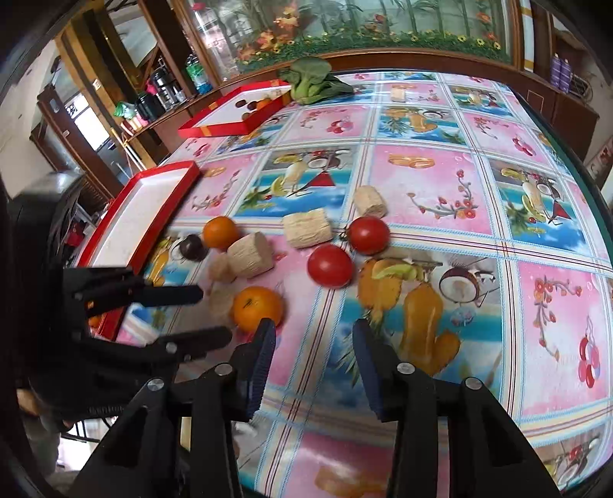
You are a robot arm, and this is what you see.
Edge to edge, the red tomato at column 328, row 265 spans 3 cm.
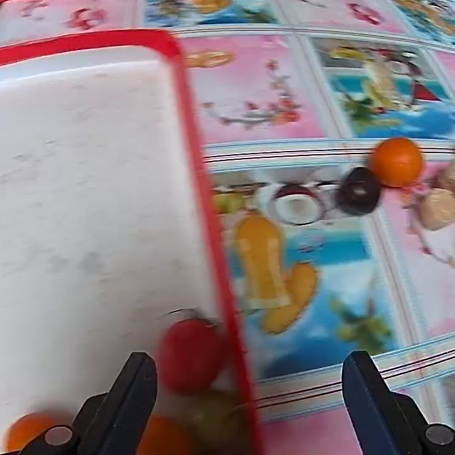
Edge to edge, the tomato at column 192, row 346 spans 3 cm.
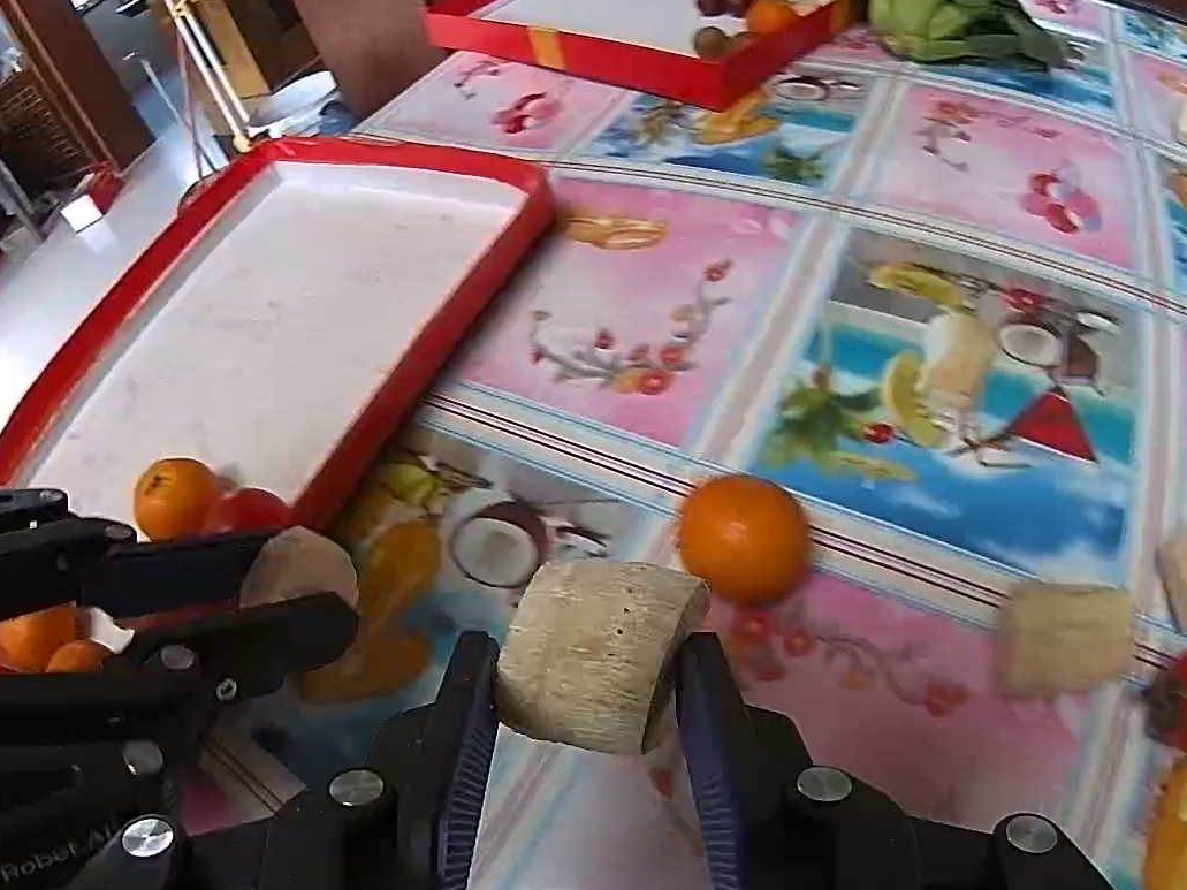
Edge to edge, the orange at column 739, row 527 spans 3 cm.
